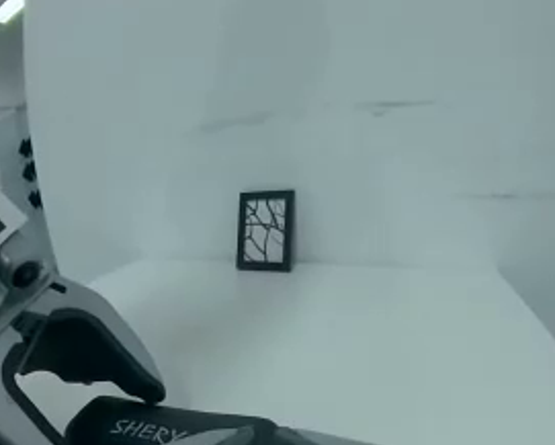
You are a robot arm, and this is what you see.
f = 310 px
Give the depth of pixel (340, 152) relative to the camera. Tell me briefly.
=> The camera is separated from pixel (340, 152) by 21.6 in.
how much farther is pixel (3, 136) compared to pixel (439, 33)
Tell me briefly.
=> Measured from the camera, pixel (3, 136) sits behind pixel (439, 33) by 112.0 in.
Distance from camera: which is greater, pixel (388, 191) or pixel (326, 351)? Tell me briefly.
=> Seen from the camera, of pixel (388, 191) and pixel (326, 351) the further one is pixel (388, 191).
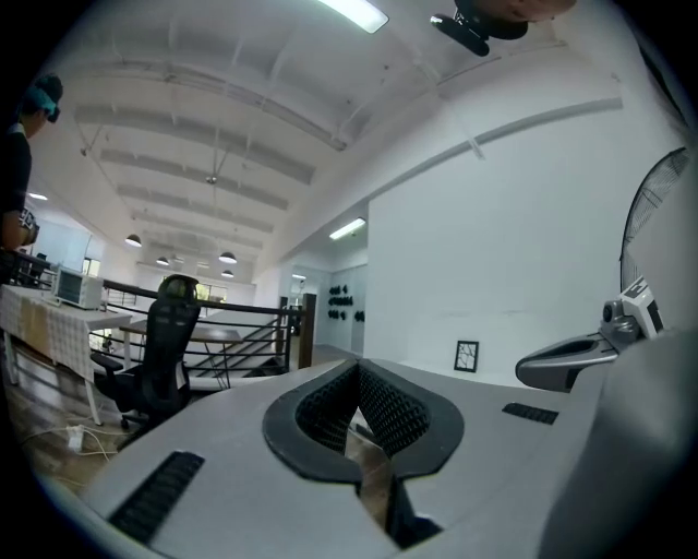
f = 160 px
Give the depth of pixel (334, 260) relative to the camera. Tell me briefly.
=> The camera is separated from pixel (334, 260) by 194.1 in.
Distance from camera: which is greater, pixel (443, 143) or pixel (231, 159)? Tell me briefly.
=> Seen from the camera, of pixel (443, 143) and pixel (231, 159) the further one is pixel (231, 159).
